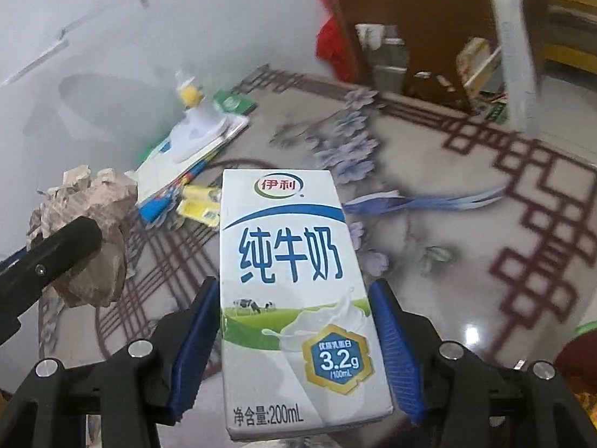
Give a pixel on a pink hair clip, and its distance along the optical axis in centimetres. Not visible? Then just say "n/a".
n/a
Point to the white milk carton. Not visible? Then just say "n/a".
294,300
